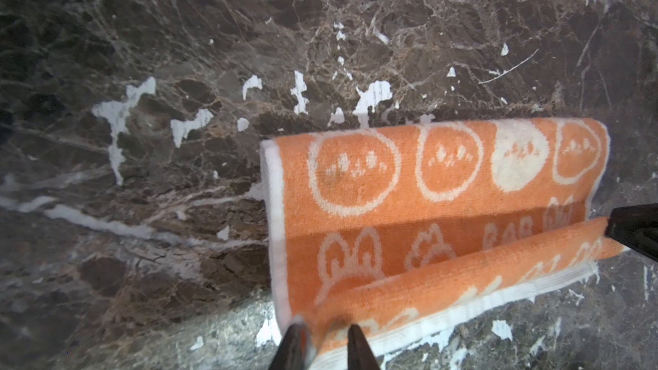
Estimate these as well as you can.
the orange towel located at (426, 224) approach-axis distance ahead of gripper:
2.4 inches
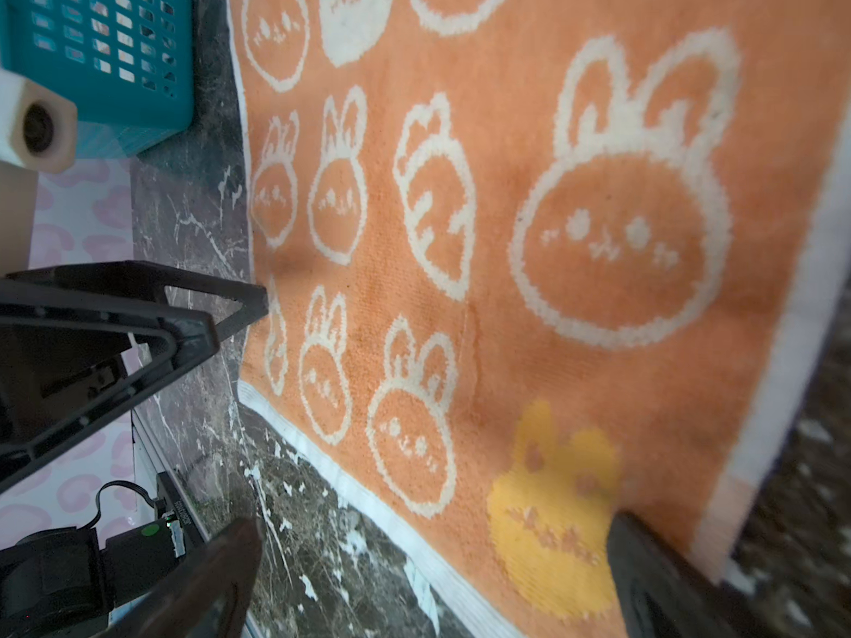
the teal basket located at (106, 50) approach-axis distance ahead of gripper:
9.3 inches
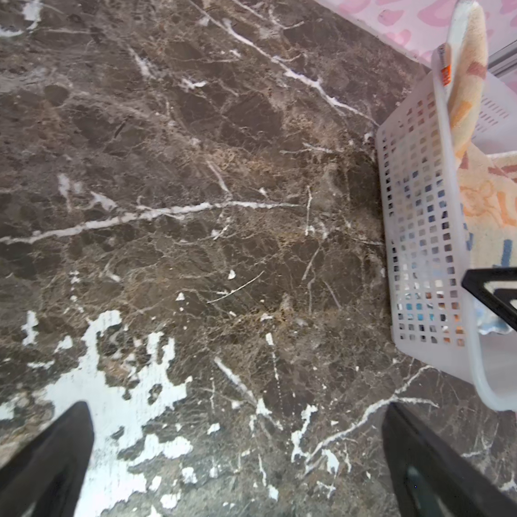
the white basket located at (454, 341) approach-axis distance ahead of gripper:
6.1 inches
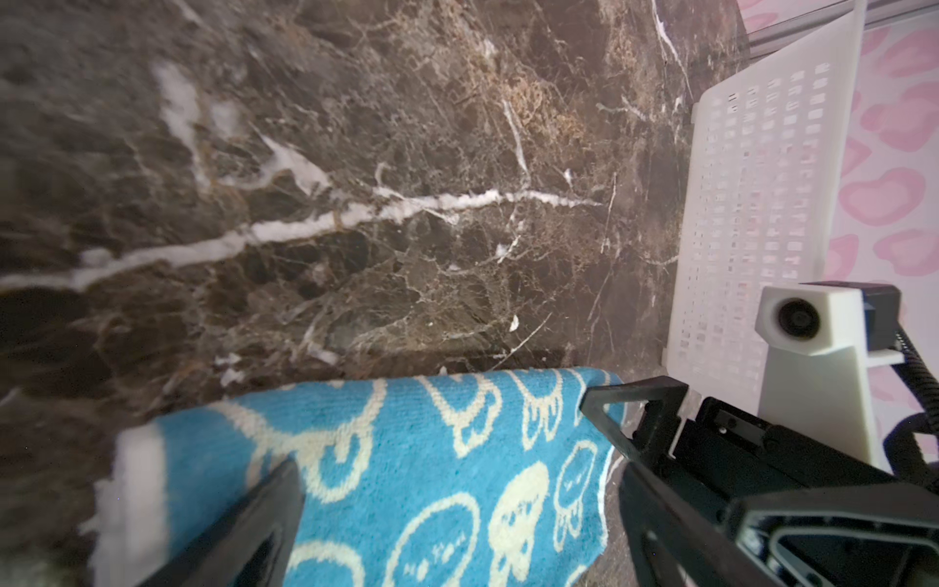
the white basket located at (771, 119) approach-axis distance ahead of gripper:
9.7 inches
